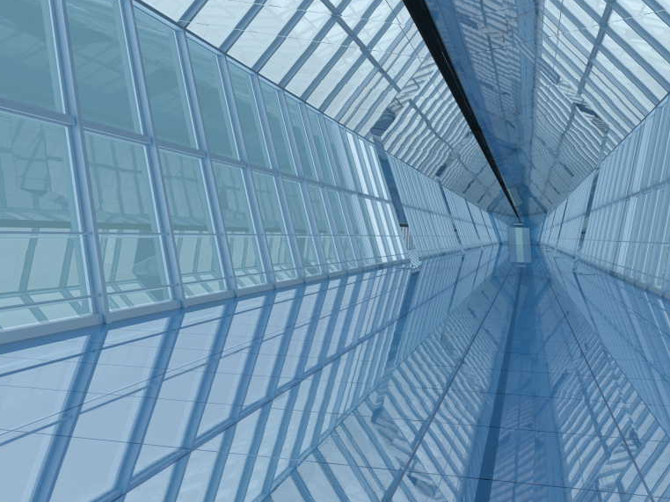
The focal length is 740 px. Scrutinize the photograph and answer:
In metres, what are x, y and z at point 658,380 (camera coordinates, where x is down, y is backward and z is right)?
(0.89, -6.28, 2.41)

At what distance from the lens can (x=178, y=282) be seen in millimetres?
10788

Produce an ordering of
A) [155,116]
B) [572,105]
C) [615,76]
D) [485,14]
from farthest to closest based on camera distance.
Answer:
1. [155,116]
2. [572,105]
3. [615,76]
4. [485,14]

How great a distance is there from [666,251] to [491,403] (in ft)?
73.5

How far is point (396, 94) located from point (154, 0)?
628 centimetres

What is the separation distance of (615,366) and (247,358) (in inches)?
119

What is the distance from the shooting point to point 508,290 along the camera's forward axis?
618 inches

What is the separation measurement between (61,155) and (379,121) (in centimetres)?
2379

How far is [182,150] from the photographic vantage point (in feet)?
39.1

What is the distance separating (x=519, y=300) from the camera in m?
13.4

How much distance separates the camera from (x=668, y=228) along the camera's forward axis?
84.9 ft

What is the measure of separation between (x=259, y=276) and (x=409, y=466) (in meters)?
27.6

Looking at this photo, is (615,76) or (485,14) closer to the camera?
(485,14)

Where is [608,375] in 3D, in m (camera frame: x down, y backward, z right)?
(0.88, -6.41, 2.08)

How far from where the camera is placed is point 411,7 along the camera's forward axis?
888cm

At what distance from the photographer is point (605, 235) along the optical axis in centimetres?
2328

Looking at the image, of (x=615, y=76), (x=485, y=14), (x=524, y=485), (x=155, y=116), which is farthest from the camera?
(x=155, y=116)

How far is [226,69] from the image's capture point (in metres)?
14.9

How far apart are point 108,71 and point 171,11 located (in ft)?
97.4

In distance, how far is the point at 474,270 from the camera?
79.9 ft

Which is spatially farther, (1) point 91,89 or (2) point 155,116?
(1) point 91,89

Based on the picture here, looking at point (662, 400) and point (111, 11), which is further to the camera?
point (111, 11)

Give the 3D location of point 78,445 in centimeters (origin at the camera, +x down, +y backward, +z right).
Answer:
(88, -408, -124)
